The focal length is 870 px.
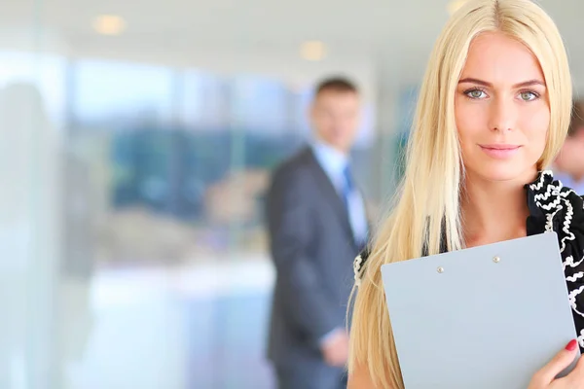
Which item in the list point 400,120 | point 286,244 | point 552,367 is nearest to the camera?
point 552,367

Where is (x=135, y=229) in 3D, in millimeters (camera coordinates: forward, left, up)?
(4156, 748, -170)

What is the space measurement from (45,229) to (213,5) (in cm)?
136

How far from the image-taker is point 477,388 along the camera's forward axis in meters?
1.34

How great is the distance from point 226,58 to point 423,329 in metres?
3.14

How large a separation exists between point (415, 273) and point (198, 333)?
3.12m

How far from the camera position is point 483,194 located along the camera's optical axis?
1492 mm

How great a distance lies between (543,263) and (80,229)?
9.93ft

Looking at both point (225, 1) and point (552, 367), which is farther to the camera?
point (225, 1)

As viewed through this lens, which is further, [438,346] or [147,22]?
[147,22]

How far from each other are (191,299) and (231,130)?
2.84 feet

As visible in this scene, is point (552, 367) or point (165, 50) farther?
point (165, 50)

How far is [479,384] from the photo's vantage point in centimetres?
134

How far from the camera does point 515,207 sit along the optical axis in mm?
1474

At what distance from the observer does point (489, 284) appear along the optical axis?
1321mm

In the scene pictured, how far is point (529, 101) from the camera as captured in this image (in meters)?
1.41

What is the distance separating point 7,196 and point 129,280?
2.30ft

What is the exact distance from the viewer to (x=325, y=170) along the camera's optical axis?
3.93m

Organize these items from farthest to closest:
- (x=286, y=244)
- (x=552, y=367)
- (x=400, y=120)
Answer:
(x=400, y=120) → (x=286, y=244) → (x=552, y=367)

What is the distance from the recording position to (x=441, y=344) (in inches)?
53.5

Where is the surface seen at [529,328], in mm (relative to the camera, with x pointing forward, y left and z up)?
(1304, -356, -201)

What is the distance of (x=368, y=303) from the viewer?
1.55 m

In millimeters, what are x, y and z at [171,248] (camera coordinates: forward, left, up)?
(4270, 591, -266)
